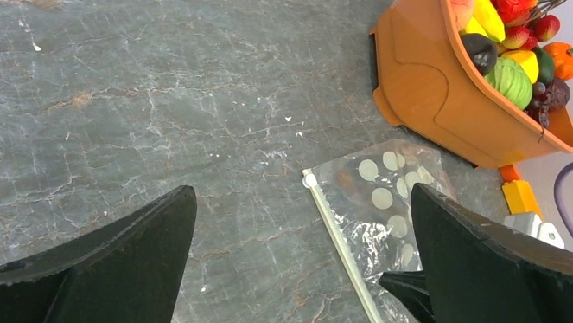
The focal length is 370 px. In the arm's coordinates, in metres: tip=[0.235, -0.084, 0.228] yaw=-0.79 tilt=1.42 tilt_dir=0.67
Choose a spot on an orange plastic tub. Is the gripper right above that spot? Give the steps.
Orange plastic tub: pixel (436, 98)
Going straight down, the gripper lands at: (142, 273)
Gap right in the image ~ 0.328 m
Gap up in the image ~ 0.258 m
Image right, in the arm's axes = (cos(yaw), sin(yaw)) = (cos(-0.79), sin(-0.79)) = (0.704, -0.710)
Image up, in the arm's axes = (-sin(yaw), cos(yaw)) = (0.710, 0.704)
Move = gap right * image right + gap up * image up = 0.328 * (0.704, -0.710) + 0.258 * (0.710, 0.704) = (0.414, -0.051) m
New position = tip + move = (0.235, -0.084) + (0.414, -0.051) = (0.649, -0.135) m
Length of the move = sqrt(0.414**2 + (-0.051)**2) = 0.417 m
Lined up (within 0.02 m)? 0.417 >= 0.02, so no
